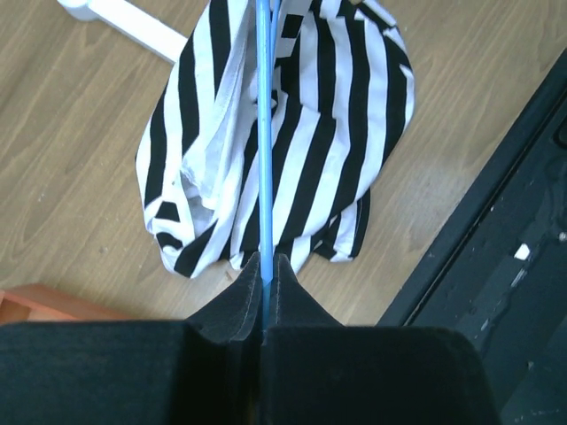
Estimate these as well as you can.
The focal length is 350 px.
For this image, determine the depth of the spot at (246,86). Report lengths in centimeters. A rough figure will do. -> 31 centimeters
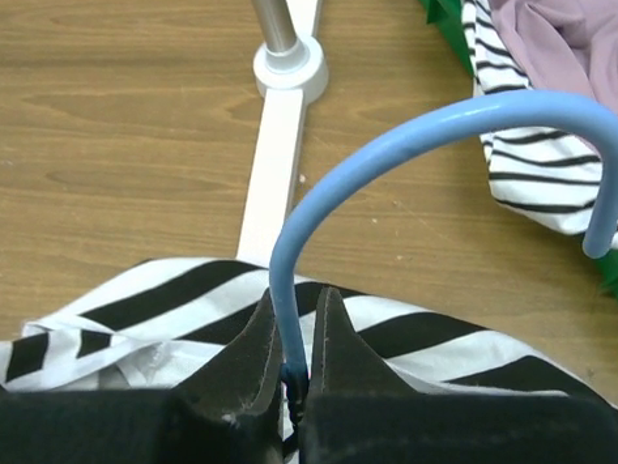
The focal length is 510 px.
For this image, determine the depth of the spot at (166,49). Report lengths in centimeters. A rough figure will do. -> 46 centimeters
